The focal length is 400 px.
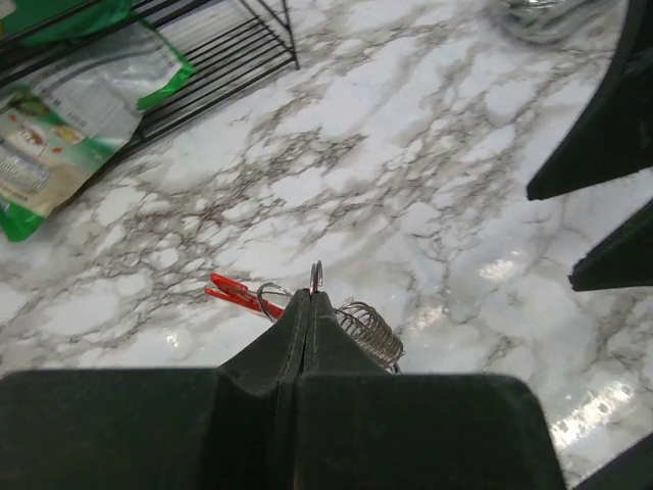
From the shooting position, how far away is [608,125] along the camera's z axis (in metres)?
0.233

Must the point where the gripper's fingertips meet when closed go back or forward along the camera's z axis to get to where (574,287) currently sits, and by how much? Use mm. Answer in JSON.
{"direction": "forward", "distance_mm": 44}

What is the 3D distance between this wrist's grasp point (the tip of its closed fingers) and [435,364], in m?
0.241

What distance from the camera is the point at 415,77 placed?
1.598 feet

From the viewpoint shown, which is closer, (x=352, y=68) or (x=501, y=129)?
(x=501, y=129)

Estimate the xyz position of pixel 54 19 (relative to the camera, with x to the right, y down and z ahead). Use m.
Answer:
(-0.232, -0.194, 0.334)

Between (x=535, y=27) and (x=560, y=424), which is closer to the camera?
(x=560, y=424)

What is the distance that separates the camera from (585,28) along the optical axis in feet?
1.617

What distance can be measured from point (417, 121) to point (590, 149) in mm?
240

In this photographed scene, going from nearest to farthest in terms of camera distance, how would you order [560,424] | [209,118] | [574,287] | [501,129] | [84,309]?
1. [574,287]
2. [560,424]
3. [84,309]
4. [501,129]
5. [209,118]

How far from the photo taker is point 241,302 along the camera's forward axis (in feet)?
1.279

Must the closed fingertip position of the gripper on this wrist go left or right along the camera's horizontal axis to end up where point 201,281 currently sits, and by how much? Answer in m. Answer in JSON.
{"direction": "left", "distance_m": 0.123}

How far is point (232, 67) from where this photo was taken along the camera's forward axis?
519 mm

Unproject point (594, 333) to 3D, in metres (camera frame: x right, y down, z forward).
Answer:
(0.235, 0.074, 0.350)

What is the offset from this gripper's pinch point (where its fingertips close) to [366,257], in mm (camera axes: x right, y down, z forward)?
(44, -11, 249)

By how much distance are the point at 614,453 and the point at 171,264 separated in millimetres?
428

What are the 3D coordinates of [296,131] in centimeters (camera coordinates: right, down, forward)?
(-3.9, -13.9, 46.9)

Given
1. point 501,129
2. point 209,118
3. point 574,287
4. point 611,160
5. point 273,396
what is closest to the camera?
point 273,396

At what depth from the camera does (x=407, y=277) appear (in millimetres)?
387

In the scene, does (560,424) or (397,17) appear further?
(397,17)

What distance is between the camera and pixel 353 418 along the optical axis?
0.103 ft

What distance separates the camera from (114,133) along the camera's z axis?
0.433 metres

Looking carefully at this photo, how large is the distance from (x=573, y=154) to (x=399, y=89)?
10.99 inches

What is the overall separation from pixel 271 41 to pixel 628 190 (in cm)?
45.9

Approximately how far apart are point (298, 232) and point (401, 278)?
0.115 metres

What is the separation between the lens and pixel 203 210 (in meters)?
0.437

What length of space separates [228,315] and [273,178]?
0.524 ft
